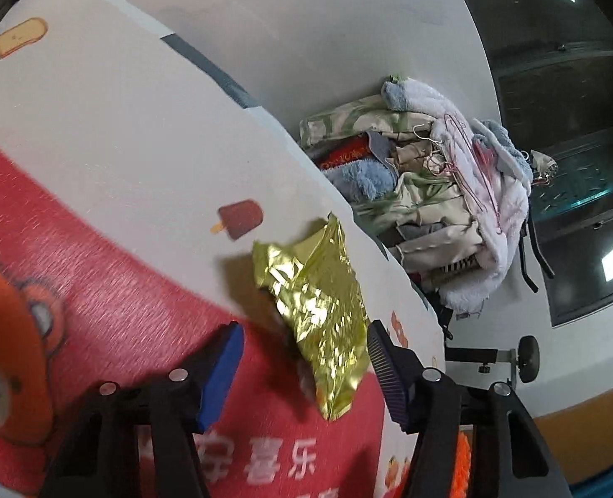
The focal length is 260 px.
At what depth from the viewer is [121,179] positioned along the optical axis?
0.316ft

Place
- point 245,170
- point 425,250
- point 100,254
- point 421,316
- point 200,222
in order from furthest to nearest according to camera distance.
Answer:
point 425,250
point 421,316
point 245,170
point 200,222
point 100,254

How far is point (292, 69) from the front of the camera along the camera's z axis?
0.71 meters

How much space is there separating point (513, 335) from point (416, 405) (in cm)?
138.4

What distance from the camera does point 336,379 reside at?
0.453 ft

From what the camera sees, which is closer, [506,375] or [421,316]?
[421,316]

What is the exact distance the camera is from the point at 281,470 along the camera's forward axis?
11.1 cm

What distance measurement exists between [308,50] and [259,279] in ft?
2.74

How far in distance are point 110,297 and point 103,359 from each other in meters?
0.03

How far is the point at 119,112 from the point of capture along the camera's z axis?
0.10 metres

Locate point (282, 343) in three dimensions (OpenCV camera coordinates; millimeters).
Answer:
(-14, 58, 149)

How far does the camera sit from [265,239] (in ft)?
0.54

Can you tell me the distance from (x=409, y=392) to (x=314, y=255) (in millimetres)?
103

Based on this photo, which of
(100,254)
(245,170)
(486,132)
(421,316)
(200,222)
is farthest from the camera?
(486,132)

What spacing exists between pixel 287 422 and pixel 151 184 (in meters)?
0.15

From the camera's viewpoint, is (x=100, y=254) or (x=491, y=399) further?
(x=100, y=254)

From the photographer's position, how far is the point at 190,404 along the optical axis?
2.46 inches

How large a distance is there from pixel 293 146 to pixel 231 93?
0.08 metres

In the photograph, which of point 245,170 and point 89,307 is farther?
point 245,170

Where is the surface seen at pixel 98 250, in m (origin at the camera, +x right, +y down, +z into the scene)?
(-0.087, 0.000, 0.081)

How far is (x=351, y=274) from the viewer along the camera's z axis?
0.621 ft

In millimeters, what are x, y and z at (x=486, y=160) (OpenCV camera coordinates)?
(627, -315, 696)

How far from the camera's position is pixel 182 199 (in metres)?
0.12
